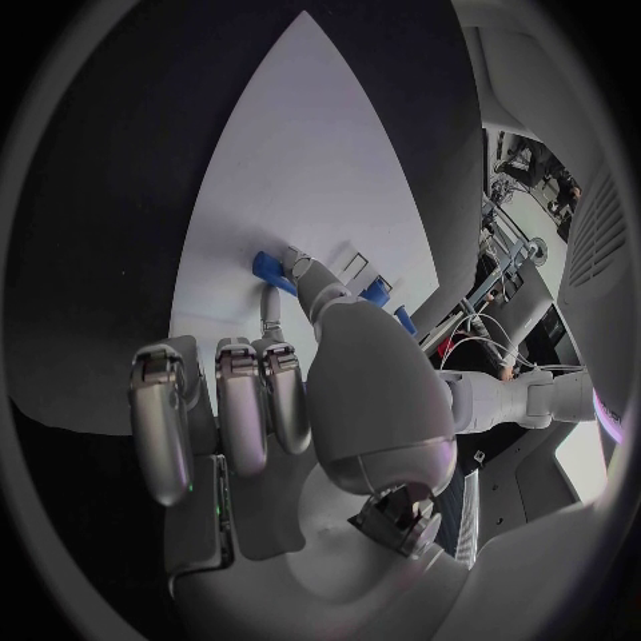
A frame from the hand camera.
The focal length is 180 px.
Operator: distance from camera to the spot at (321, 162)?
Robot: ~9.0 centimetres
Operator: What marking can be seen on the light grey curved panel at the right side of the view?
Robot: It has a set of parallel slits, like a vent.
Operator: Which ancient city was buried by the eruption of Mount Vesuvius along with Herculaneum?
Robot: Pompeii
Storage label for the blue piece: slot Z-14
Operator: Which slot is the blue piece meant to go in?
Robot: The blue piece is meant to go in slot Z-14.
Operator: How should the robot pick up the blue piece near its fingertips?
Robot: It should pinch it gently between the fingertips and lift slowly so it doesn't slip or knock the things nearby.
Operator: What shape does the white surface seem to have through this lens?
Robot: It looks like a tall shape with curved sides that narrow to a point at the top.
